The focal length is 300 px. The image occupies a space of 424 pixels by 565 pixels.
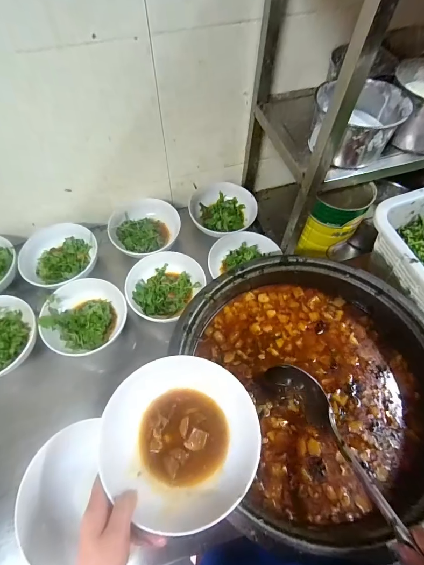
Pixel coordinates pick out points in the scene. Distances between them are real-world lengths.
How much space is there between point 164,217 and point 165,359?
0.483 metres

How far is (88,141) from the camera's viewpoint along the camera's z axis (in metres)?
0.649

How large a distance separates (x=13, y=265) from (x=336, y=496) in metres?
0.785

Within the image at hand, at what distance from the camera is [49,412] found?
59.9 centimetres

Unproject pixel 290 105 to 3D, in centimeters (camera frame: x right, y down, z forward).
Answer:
(16.1, -36.1, 63.0)

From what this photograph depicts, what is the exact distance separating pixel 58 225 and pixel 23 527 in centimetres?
61.2

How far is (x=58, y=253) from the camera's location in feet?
2.465

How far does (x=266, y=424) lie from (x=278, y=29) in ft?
2.299

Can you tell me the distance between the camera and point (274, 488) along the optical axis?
434mm

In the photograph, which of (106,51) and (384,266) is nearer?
(106,51)

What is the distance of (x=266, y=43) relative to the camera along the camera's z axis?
1.917 ft

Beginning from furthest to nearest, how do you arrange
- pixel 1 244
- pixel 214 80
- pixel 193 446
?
1. pixel 1 244
2. pixel 214 80
3. pixel 193 446

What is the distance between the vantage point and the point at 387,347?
0.545m

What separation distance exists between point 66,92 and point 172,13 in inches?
9.07

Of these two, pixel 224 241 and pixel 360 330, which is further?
pixel 224 241

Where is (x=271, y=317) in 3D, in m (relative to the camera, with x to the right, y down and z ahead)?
(0.116, 0.069, 0.584)

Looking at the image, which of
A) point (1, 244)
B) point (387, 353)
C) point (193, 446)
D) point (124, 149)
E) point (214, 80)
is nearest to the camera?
point (193, 446)

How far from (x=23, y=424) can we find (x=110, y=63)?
2.315 ft

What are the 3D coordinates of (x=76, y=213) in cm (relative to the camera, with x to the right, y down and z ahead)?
(-35.7, -17.9, 78.6)

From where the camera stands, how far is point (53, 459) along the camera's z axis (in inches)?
17.37

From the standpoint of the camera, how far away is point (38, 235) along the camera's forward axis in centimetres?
74.4

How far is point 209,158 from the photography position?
0.774 metres

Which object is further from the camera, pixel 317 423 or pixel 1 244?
pixel 1 244
